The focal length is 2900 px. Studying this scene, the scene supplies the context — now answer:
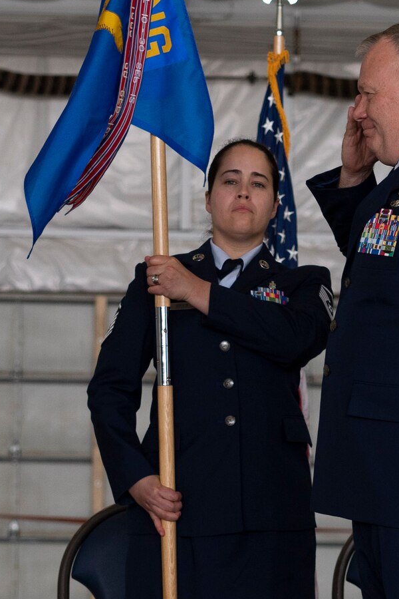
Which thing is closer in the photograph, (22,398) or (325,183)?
(325,183)

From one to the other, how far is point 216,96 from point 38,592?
10.9ft

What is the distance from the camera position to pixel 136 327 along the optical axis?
23.3ft

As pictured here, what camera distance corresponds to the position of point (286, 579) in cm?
670

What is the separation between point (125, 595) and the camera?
724 cm

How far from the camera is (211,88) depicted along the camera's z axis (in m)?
18.2

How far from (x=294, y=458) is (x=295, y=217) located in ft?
11.8

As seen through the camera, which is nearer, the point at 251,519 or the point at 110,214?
the point at 251,519

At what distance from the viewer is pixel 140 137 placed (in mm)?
18602

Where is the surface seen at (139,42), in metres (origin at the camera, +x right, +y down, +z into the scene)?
(-0.14, -0.62, 6.96)

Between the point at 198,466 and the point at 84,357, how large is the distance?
11.2m

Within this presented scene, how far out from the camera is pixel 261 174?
282 inches

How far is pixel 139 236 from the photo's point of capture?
704 inches

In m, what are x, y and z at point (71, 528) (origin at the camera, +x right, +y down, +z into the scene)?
(-0.78, 1.39, 17.65)

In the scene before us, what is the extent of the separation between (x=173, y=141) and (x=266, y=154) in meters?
0.38

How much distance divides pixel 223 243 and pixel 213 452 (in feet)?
2.21

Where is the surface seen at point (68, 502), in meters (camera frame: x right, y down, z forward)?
(-0.80, 1.24, 17.72)

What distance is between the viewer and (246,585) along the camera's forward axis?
6643 mm

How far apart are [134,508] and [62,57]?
11526mm

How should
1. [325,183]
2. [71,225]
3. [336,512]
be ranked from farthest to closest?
1. [71,225]
2. [325,183]
3. [336,512]

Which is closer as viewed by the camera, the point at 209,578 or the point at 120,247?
the point at 209,578

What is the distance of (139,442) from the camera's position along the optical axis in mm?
7032

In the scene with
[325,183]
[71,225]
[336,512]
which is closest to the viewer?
[336,512]
